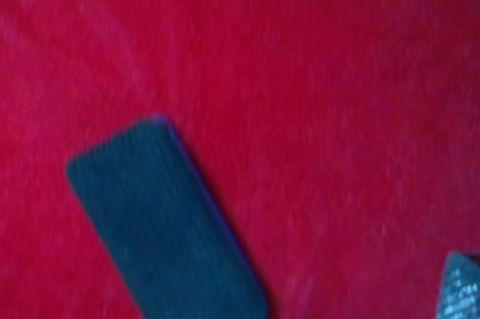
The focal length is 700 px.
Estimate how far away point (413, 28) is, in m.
0.319
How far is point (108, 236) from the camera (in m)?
0.324
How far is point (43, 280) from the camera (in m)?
0.358
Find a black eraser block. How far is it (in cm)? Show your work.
Pixel: (167, 235)
Edge pixels: (120, 275), (223, 218)
Span in the image = sqrt((223 - 120)^2 + (275 - 218)^2) = 118 px
Actual span: about 5.5 cm
Distance = focal length * actual span / span in the image = 700 * 5.5 / 118 = 32.6 cm
